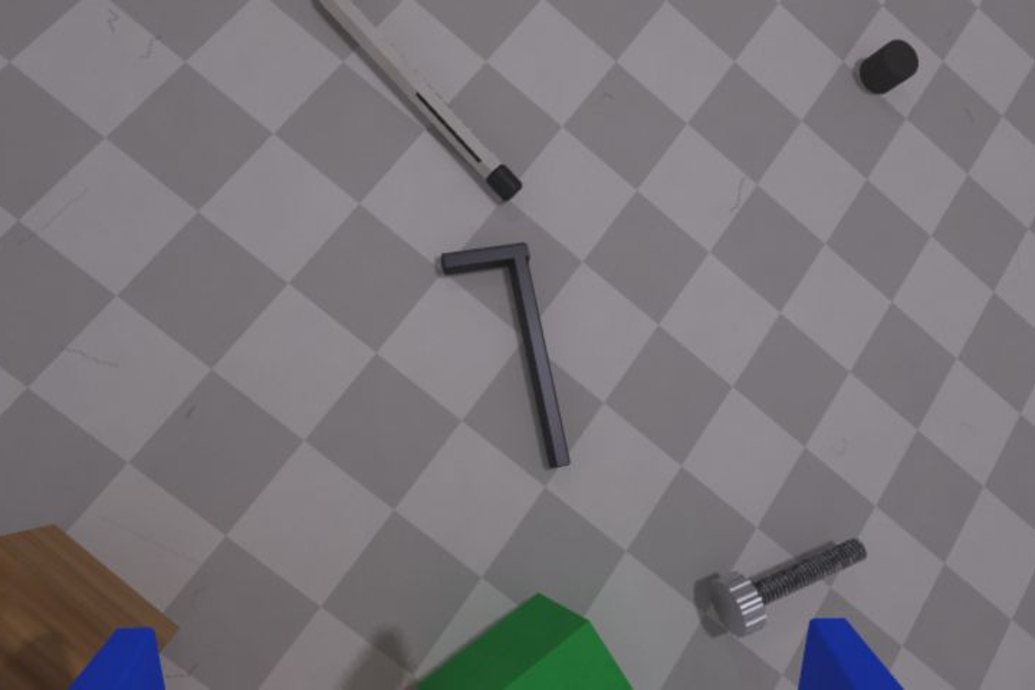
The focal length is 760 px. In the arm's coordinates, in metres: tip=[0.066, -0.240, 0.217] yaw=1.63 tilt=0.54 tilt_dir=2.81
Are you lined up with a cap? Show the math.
Cap: pixel (889, 66)
Where the gripper would land: (395, 562)
Gap right in the image: about 0.185 m
Gap up in the image: about 0.177 m
Image right, in the arm's axes = (cos(yaw), sin(yaw)) = (cos(1.63), sin(1.63)) = (-0.059, 0.998)
Image up, in the arm's axes = (-sin(yaw), cos(yaw)) = (-0.998, -0.059)
Move = gap right * image right + gap up * image up = 0.185 * (-0.059, 0.998) + 0.177 * (-0.998, -0.059) = (-0.188, 0.174) m
Goal = tip + move = (0.066, -0.240) + (-0.188, 0.174) = (-0.122, -0.066) m
Distance to move = sqrt((-0.188)^2 + 0.174^2) = 0.256 m
Lined up (within 0.02 m)? 0.256 >= 0.02, so no
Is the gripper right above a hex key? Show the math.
Hex key: pixel (529, 334)
Where the gripper would land: (395, 562)
Gap right in the image: about 0.042 m
Gap up in the image: about 0.071 m
Image right, in the arm's axes = (cos(yaw), sin(yaw)) = (cos(1.63), sin(1.63)) = (-0.059, 0.998)
Image up, in the arm's axes = (-sin(yaw), cos(yaw)) = (-0.998, -0.059)
Move = gap right * image right + gap up * image up = 0.042 * (-0.059, 0.998) + 0.071 * (-0.998, -0.059) = (-0.073, 0.038) m
Goal = tip + move = (0.066, -0.240) + (-0.073, 0.038) = (-0.007, -0.202) m
Distance to move = sqrt((-0.073)^2 + 0.038^2) = 0.082 m
Lined up (within 0.02 m)? 0.082 >= 0.02, so no
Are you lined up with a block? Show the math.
Block: pixel (17, 618)
Where the gripper would land: (395, 562)
Gap right in the image: about -0.087 m
Gap up in the image: about -0.003 m
Image right, in the arm's axes = (cos(yaw), sin(yaw)) = (cos(1.63), sin(1.63)) = (-0.059, 0.998)
Image up, in the arm's axes = (-sin(yaw), cos(yaw)) = (-0.998, -0.059)
Move = gap right * image right + gap up * image up = -0.087 * (-0.059, 0.998) + (-0.003) * (-0.998, -0.059) = (0.008, -0.087) m
Goal = tip + move = (0.066, -0.240) + (0.008, -0.087) = (0.074, -0.327) m
Distance to move = sqrt(0.008^2 + (-0.087)^2) = 0.087 m
Lined up (within 0.02 m)? 0.087 >= 0.02, so no
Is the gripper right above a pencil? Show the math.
Pencil: pixel (424, 98)
Where the gripper would land: (395, 562)
Gap right in the image: about 0.007 m
Gap up in the image: about 0.148 m
Image right, in the arm's axes = (cos(yaw), sin(yaw)) = (cos(1.63), sin(1.63)) = (-0.059, 0.998)
Image up, in the arm's axes = (-sin(yaw), cos(yaw)) = (-0.998, -0.059)
Move = gap right * image right + gap up * image up = 0.007 * (-0.059, 0.998) + 0.148 * (-0.998, -0.059) = (-0.148, -0.002) m
Goal = tip + move = (0.066, -0.240) + (-0.148, -0.002) = (-0.082, -0.242) m
Distance to move = sqrt((-0.148)^2 + (-0.002)^2) = 0.148 m
Lined up (within 0.02 m)? 0.148 >= 0.02, so no
